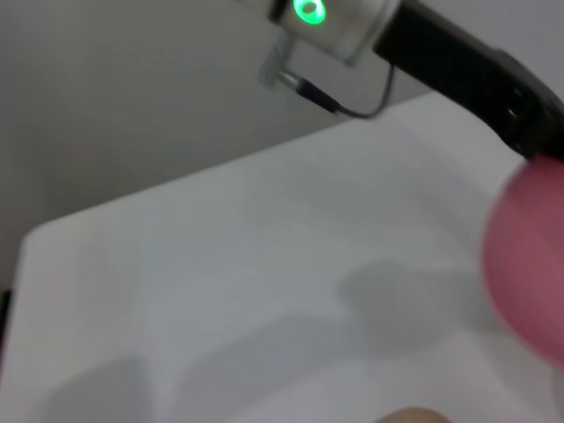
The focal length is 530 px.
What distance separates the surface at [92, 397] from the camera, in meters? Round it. 0.41 m.
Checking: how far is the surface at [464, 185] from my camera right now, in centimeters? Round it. 53 cm.
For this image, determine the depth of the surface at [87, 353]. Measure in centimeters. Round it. 45 cm.
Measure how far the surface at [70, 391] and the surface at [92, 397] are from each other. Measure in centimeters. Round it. 2 cm.
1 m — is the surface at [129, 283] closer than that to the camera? Yep.
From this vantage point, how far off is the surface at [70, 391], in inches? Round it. 16 in.
